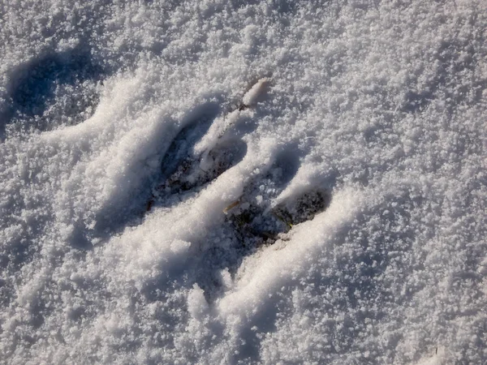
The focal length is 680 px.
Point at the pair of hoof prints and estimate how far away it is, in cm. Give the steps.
Position in the image: (254, 195)
Opposite edges: (168, 148), (308, 220)
Size in the image = sqrt((308 - 168)^2 + (220 - 148)^2) = 157 px
True size ≈ 9.0 cm
Distance = focal length * true size / size in the image = 680 * 9.0 / 157 = 39.0 cm
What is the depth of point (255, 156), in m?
0.382
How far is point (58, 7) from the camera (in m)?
0.397
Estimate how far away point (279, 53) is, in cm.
38.7
